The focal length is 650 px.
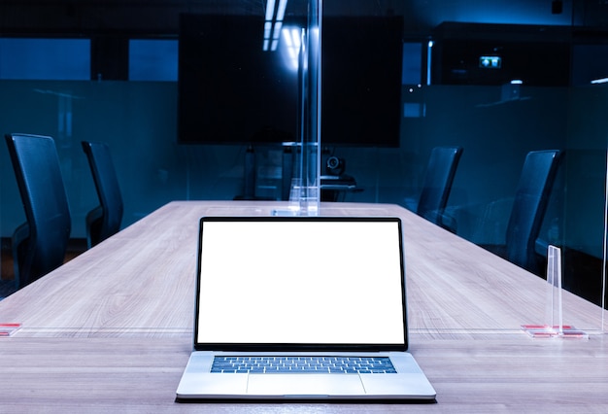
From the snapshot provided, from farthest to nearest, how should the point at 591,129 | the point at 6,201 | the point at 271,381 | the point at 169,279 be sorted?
the point at 6,201 > the point at 591,129 > the point at 169,279 > the point at 271,381

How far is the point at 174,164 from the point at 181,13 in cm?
94

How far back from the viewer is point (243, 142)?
3910mm

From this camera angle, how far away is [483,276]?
1266mm

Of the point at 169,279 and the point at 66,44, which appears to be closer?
the point at 169,279

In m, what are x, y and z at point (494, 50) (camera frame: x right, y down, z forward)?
(0.78, -0.64, 2.64)

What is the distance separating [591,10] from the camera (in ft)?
7.57

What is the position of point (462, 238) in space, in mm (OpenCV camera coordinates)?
(434, 86, 1765)

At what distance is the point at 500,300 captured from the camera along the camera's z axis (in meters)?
1.07

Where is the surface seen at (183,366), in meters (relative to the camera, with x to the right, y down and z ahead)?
(-0.14, 0.18, 0.73)

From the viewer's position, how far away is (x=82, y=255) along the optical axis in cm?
149

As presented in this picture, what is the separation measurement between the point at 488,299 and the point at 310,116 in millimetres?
1693

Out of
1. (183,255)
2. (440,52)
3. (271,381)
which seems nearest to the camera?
(271,381)

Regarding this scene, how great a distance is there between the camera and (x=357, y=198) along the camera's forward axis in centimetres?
323

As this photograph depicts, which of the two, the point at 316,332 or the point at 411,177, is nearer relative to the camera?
the point at 316,332

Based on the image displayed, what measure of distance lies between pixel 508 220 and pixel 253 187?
2.22 m

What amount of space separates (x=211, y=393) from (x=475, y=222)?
1.76 m

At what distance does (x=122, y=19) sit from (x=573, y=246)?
3336 millimetres

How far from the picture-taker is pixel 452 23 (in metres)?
2.54

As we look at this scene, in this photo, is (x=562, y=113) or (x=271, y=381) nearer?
(x=271, y=381)

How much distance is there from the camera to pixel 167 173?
412 cm

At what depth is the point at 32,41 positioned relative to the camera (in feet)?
14.3

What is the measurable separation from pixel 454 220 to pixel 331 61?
746mm
